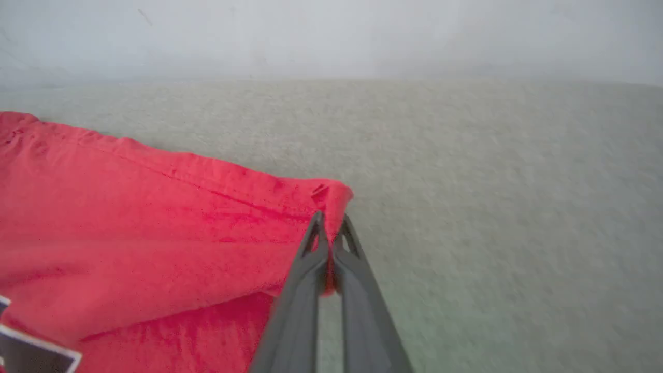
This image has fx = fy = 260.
Tell me: pixel 166,306 or pixel 500,167, which is nearer the camera? Pixel 166,306.
what is distance of pixel 133,284 to the camera Approximately 12.4cm.
How far do you reckon pixel 402,222 is from pixel 49,140? Approximately 28.5cm.
How far apart, point to point, are pixel 166,306 and pixel 500,167? Approximately 19.5cm.
depth of pixel 510,247 Approximately 13.0cm.
Estimate how far pixel 536,198 lies from pixel 510,247 in the physical scene. Approximately 3.5cm.
